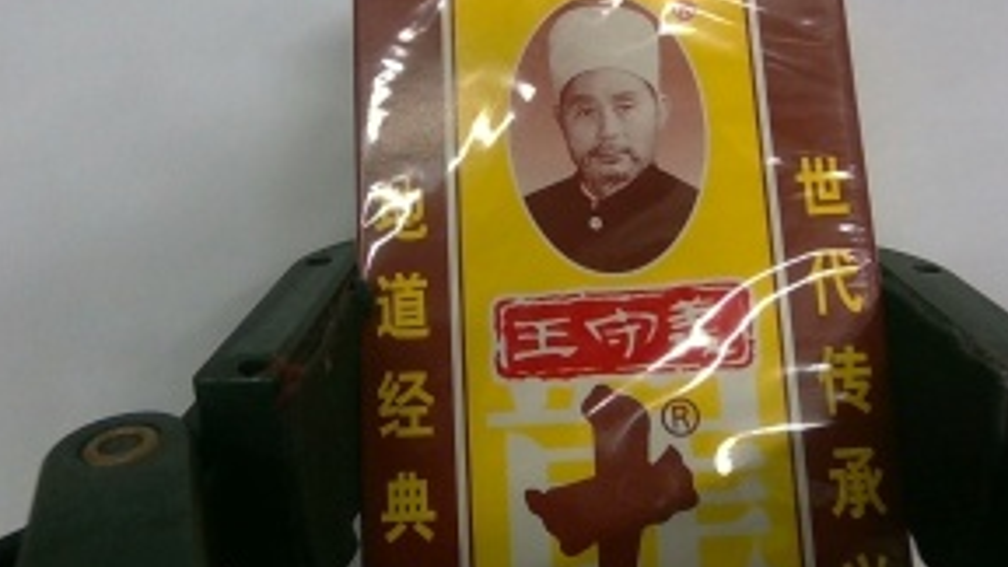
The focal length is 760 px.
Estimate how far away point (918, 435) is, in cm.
7.2
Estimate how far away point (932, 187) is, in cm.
10.8
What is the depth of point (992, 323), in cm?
6.8
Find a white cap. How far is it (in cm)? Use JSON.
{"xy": [600, 36], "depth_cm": 8.0}
